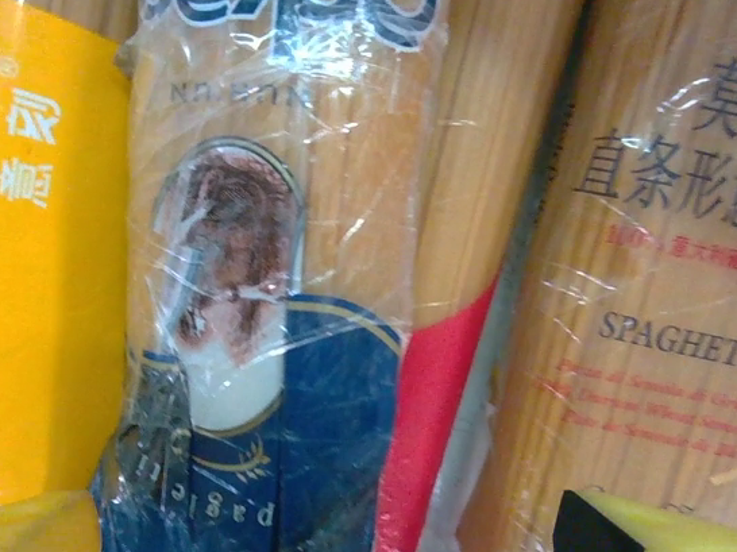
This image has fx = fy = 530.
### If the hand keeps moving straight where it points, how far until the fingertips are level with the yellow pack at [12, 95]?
0.044 m from the fingertips.

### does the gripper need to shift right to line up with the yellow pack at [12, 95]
No

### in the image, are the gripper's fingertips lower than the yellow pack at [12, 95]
Yes.

